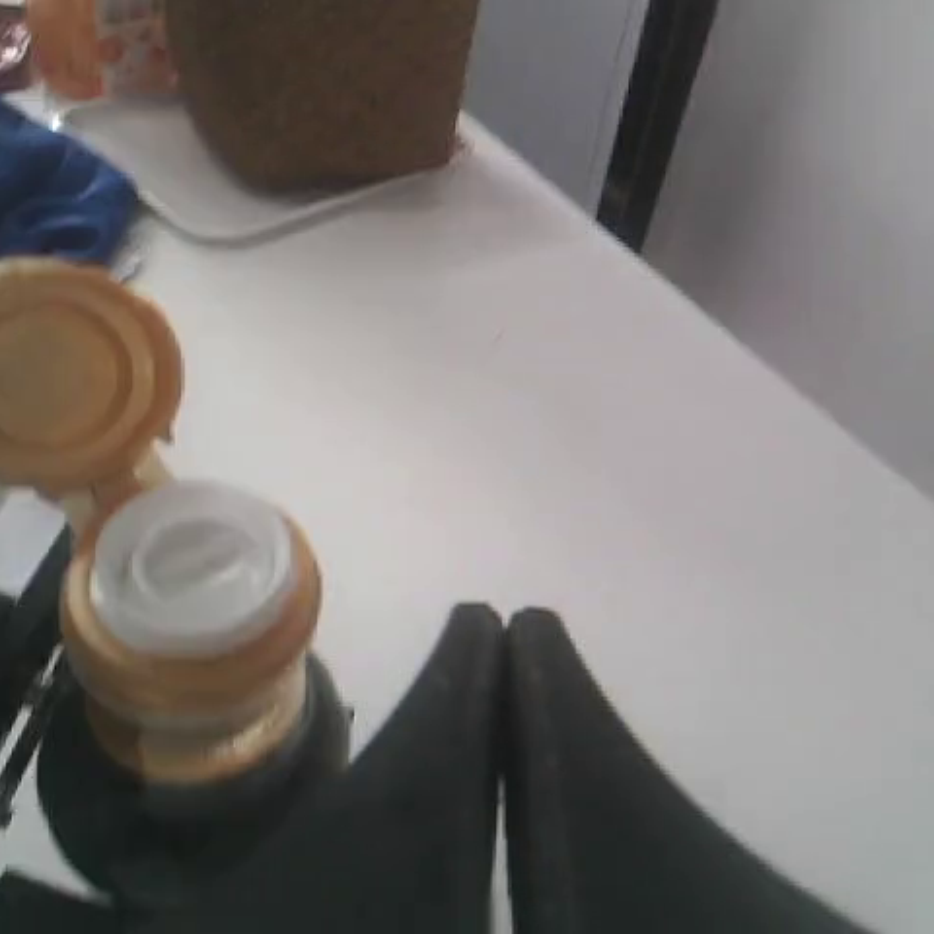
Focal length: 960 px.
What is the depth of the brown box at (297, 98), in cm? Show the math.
Actual span ≈ 18.9 cm
Edge pixels: (181, 98), (462, 98)
Apparent span = 462 - 181 = 281 px
Distance = focal length · actual span / apparent span = 960 · 18.9 / 281 = 64.6 cm
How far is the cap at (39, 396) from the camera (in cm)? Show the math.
Actual span ≈ 3.7 cm
Edge pixels: (19, 485), (71, 263)
Apparent span = √((71 - 19)² + (485 - 263)²) = 228 px
Distance = focal length · actual span / apparent span = 960 · 3.7 / 228 = 15.6 cm
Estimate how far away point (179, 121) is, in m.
0.692
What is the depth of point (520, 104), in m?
1.204
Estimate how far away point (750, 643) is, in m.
0.444
